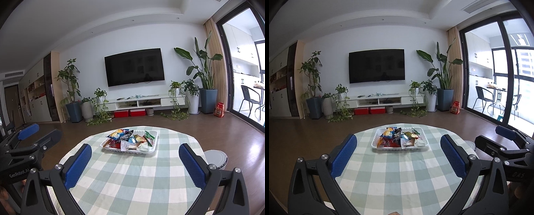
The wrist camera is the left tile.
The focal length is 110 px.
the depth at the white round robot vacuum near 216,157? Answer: 45.0 cm
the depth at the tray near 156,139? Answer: 48.8 cm
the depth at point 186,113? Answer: 215.4 cm
